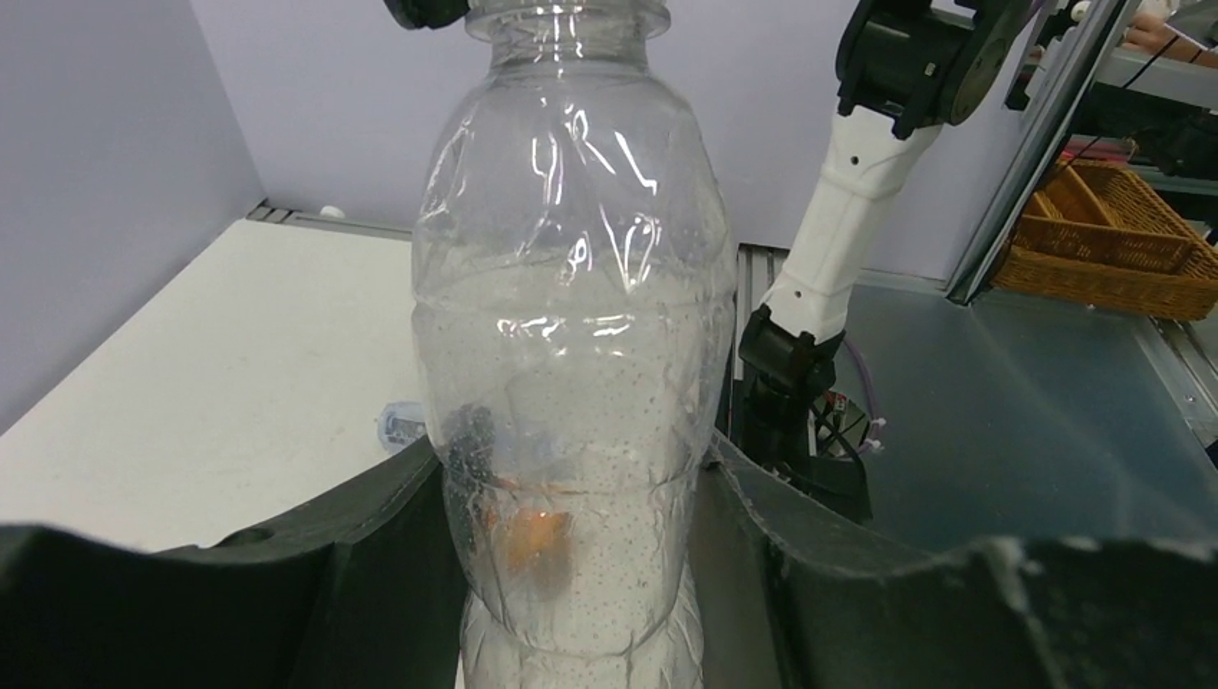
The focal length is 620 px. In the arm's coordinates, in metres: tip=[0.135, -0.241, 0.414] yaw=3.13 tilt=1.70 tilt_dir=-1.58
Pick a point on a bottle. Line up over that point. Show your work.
Bottle: at (576, 250)
Where the gripper would land: below the picture
Error right in the picture ≈ -0.002 m
Error up in the picture ≈ -0.032 m (as if seen from straight overhead; perspective puts the point's pixel above the landing spot)
Picture right, in the arm's axes = (cos(yaw), sin(yaw)) = (cos(3.13), sin(3.13)) = (-1.000, 0.012)
Picture up, in the arm's axes = (-sin(yaw), cos(yaw)) = (-0.012, -1.000)
Move = error right · picture right + error up · picture up = -0.002 · (-1.000, 0.012) + (-0.032) · (-0.012, -1.000) = (0.002, 0.032) m
New position = tip + move = (0.135, -0.241) + (0.002, 0.032) = (0.137, -0.209) m
Distance to move = √(0.002² + 0.032²) = 0.032 m
Lined up already (within 0.02 m)? 0.032 ≥ 0.02, so no
